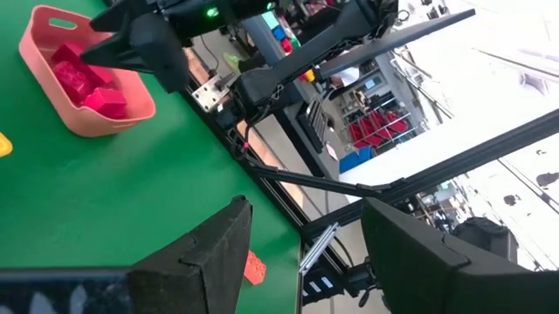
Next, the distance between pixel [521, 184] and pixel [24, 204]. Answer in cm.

About 505 cm apart.

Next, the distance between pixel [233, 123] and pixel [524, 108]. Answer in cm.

About 429 cm apart.

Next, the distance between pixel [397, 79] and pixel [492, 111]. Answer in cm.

About 148 cm apart.

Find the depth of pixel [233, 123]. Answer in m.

The camera is 0.64 m from pixel [233, 123].

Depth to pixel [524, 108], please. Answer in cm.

Close to 351 cm.

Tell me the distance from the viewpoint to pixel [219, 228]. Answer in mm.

Close to 76 mm.

